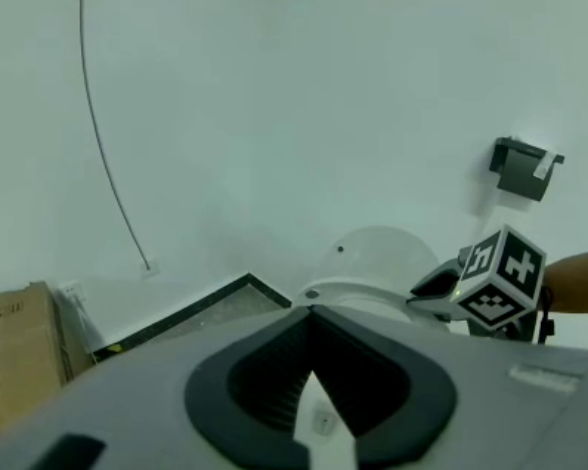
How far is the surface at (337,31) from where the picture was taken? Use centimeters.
61.6 cm
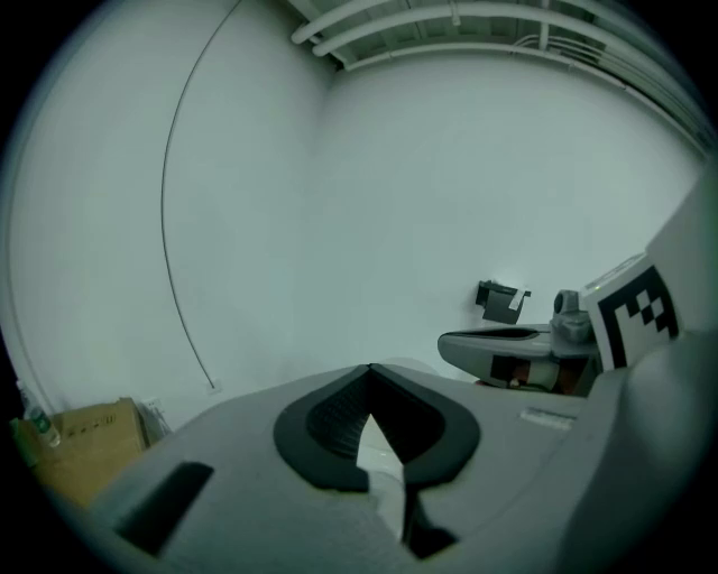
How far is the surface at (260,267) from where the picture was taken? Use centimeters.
84.6 cm
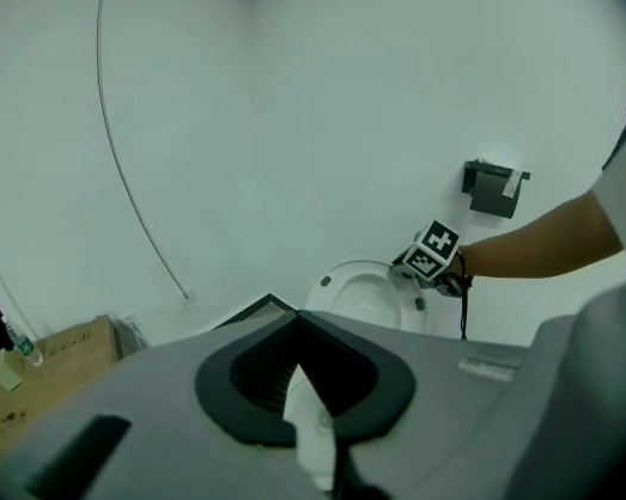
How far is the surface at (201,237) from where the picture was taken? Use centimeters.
85.7 cm
